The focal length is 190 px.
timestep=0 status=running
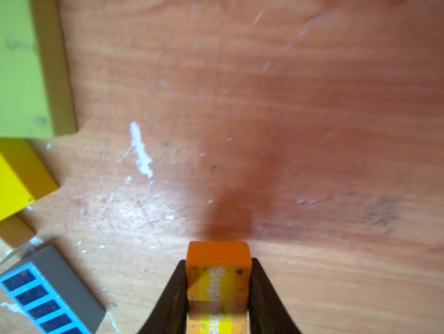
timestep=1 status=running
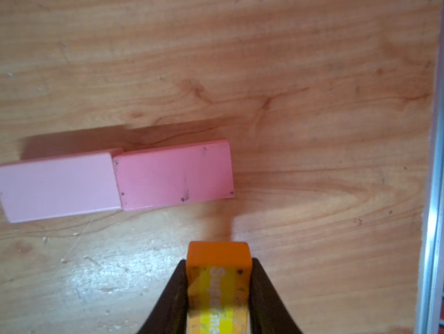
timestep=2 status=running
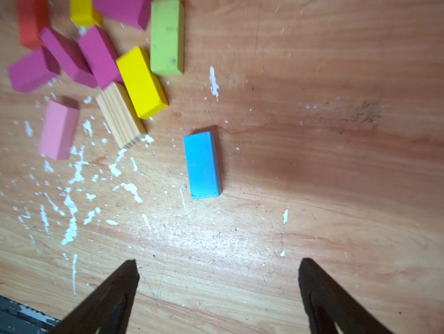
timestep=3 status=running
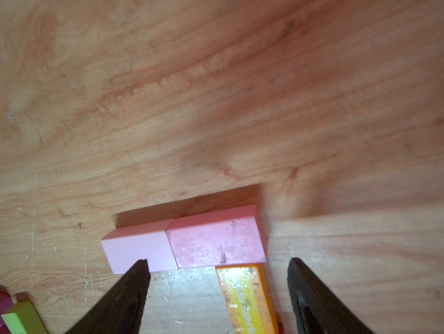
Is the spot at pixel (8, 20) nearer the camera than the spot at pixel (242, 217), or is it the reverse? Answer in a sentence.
It's the spot at pixel (242, 217).
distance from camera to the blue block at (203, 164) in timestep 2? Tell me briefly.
Maybe 17.9 cm.
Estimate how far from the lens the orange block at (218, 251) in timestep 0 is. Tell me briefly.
Estimated at 8.2 cm.
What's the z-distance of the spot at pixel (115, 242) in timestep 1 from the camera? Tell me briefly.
Looks like 12.1 cm.
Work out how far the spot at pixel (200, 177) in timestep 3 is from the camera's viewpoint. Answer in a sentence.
The depth is 12.5 cm.
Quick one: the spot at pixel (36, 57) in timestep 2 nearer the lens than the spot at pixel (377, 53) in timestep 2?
no
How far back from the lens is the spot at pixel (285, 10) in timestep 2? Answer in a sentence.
I'd say 17.0 cm.
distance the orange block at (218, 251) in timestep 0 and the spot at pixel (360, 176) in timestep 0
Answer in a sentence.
It comes to 8.7 cm.
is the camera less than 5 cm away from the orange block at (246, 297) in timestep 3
no
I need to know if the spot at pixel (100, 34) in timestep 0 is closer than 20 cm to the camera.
yes
